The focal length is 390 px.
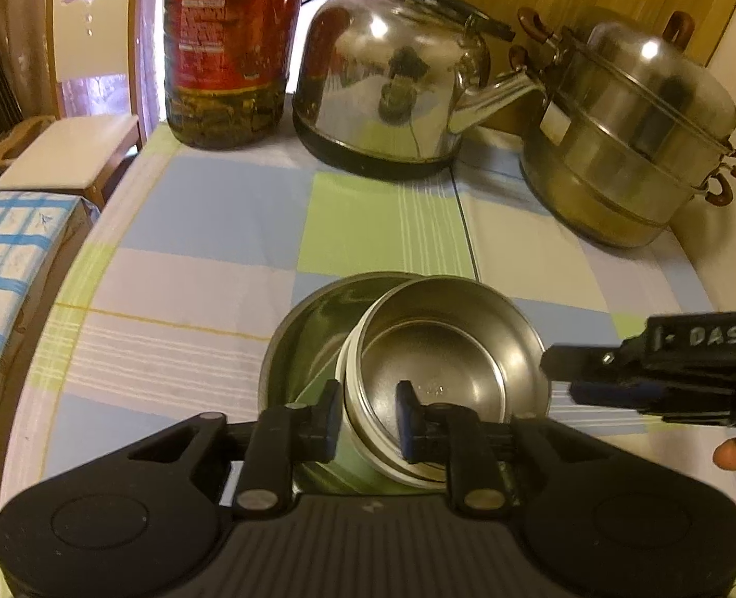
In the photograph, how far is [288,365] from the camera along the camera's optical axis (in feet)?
0.840

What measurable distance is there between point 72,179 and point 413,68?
0.943 metres

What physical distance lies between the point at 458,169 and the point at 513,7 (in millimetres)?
272

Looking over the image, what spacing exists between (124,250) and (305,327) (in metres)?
0.196

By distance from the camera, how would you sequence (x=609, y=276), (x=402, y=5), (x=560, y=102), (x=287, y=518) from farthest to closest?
(x=609, y=276)
(x=560, y=102)
(x=402, y=5)
(x=287, y=518)

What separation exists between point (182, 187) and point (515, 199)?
40.8 centimetres

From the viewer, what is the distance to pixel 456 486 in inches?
2.54

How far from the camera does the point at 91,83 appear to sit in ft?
3.699

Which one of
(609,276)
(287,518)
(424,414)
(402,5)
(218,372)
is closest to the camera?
(287,518)

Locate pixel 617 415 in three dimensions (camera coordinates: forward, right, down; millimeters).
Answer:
(310, 243, 114)

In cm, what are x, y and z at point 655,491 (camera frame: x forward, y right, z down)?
(5.1, 5.4, 3.7)

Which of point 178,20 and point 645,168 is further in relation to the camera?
point 645,168

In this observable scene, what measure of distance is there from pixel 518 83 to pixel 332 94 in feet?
0.649

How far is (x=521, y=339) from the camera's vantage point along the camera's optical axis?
21.3 centimetres

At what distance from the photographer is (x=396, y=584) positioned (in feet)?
0.138

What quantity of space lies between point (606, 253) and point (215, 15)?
21.56 inches

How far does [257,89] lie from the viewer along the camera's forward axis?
1.218ft

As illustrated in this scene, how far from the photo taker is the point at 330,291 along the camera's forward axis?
0.291 meters

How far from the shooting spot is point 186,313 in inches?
11.39

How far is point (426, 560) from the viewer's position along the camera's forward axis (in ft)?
0.153

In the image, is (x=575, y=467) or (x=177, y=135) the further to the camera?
(x=177, y=135)

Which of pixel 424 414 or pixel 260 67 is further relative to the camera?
pixel 260 67

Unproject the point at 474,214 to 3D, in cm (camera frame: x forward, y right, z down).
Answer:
(43.6, 12.5, -9.9)
